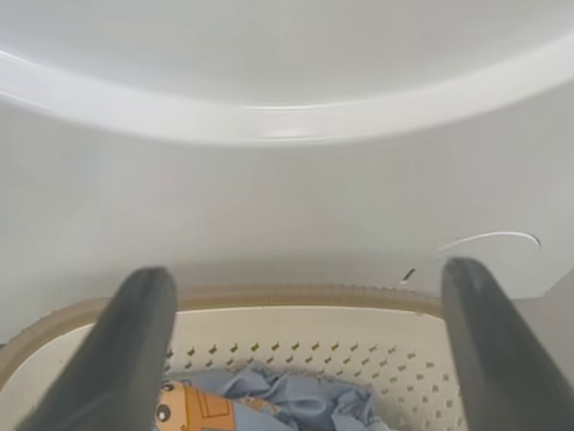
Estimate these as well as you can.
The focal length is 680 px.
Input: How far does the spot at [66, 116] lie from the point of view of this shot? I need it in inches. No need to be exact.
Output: 11 in
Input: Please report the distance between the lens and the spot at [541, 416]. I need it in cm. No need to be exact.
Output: 7 cm
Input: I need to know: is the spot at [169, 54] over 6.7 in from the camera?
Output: Yep
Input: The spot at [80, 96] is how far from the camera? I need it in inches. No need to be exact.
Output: 11 in
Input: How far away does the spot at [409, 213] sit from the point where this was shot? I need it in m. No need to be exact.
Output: 0.39 m
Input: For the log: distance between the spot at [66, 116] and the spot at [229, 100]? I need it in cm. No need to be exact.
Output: 7 cm
